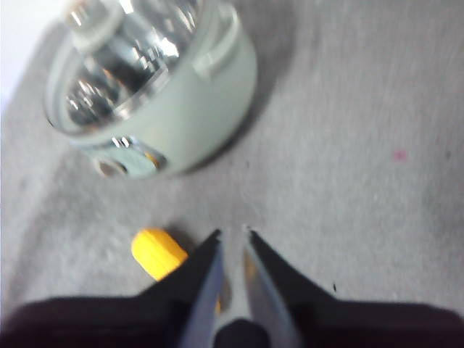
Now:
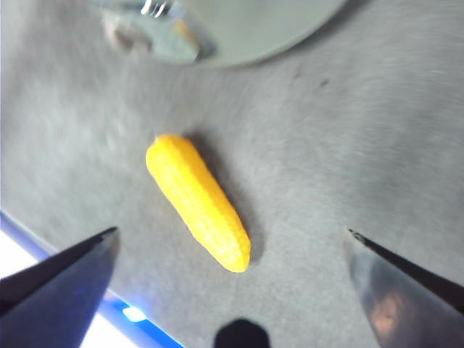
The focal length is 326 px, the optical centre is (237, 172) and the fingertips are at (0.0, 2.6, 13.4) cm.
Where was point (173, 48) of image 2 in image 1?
[139, 167]
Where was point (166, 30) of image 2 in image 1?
[131, 155]
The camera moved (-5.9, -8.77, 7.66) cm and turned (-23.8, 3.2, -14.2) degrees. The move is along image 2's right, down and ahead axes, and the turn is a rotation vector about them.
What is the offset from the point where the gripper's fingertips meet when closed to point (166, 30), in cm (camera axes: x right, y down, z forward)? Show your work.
In image 1: (131, 155)
Lens distortion: small
With the camera's turn undone = (131, 155) rotated by (23.8, -3.2, 14.2) degrees = (121, -27)
Disparity in y = -27 − 30 = -57 px
Pixels from centre = -27 − 172 = -199 px
Depth = (focal length × move down − pixels from centre × move ahead) / disparity = (326 × (-8.77) − (-199) × 7.66) / (-57) = (-2859.02 − (-1524.34)) / (-57) = -1334.68 / (-57) = 23.4 cm
Right of the camera = (x − centre x) × depth / focal length = (166 − 237) × 23.4 / 326 = -5.1 cm
Down from the camera = (y − centre y) × depth / focal length = (30 − 172) × 23.4 / 326 = -10.2 cm
Offset = (right, down, depth) − fingertips = (-5.1, -10.2, 23.4) − (0.0, 2.6, 13.4) = (-5.1, -12.8, 10.0) cm
Is that point where the fingertips would close? no
